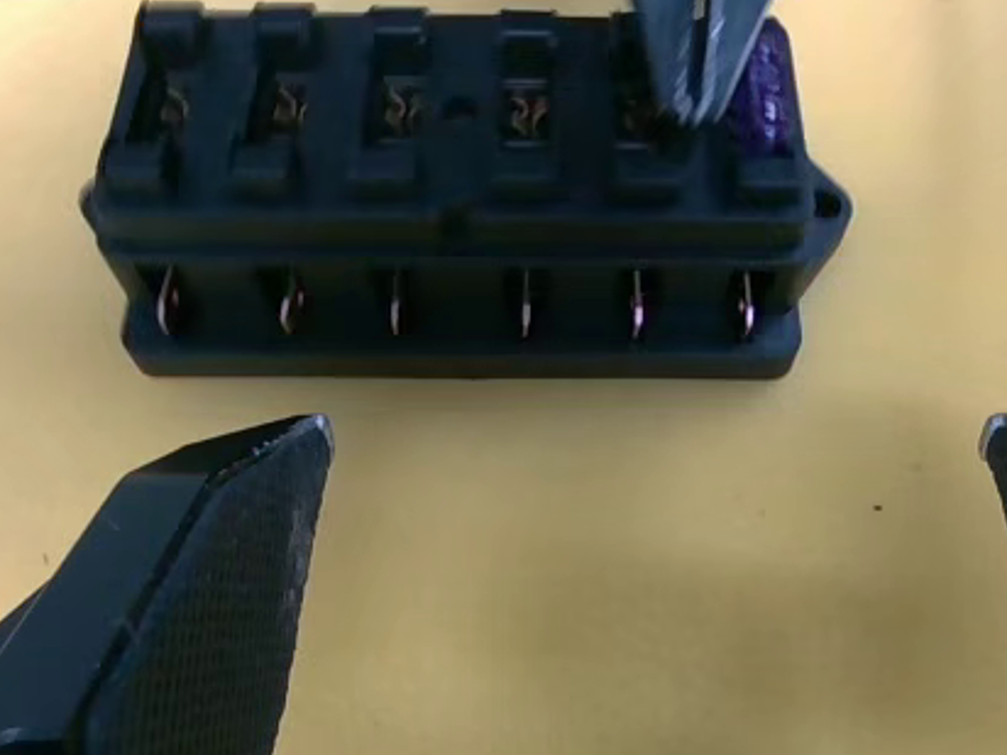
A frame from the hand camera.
What's the actual width across the black fuse box near 387,191?
A) 6.8 centimeters
B) 4.4 centimeters
B
What size is the black fuse box near 387,191 along its longest edge?
A) 6.1 centimeters
B) 9.2 centimeters
B
What is the depth value of the purple fuse near 761,116?
A) 10.9 centimeters
B) 23.5 centimeters
A
What is the distance between the camera and the black fuse box near 387,191?
A) 2.6 centimeters
B) 5.3 centimeters
C) 10.7 centimeters
C
